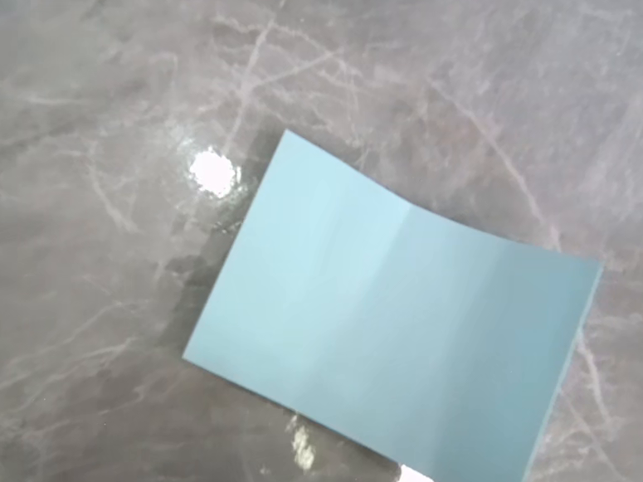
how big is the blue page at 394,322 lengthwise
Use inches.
approx. 2.9 in
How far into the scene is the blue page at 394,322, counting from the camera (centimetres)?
approx. 12.8 cm
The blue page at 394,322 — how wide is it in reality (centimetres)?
approx. 5.2 cm
